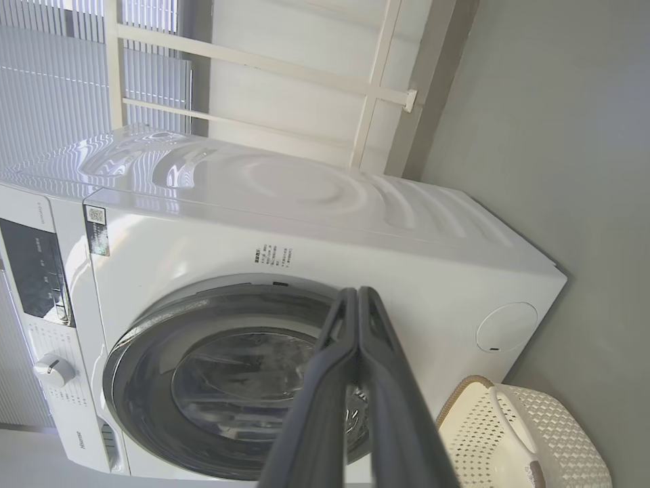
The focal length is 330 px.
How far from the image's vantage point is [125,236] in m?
0.378

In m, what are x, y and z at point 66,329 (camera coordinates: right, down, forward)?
(-0.321, 0.106, 0.431)

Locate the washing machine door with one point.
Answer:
(232, 387)

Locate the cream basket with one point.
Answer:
[523,440]

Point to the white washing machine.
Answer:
[321, 224]

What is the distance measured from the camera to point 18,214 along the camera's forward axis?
1.226ft

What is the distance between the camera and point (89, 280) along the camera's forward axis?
40.1 cm

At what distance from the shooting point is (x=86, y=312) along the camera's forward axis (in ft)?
1.370

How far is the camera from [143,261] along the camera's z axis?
1.280 feet

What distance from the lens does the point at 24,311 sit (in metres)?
0.430

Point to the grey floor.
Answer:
[624, 169]

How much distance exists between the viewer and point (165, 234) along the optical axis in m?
0.379

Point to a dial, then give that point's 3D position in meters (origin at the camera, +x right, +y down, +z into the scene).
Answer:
[52,371], at (-0.353, 0.164, 0.447)

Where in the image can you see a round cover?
(506, 327)

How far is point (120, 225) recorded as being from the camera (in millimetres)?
374
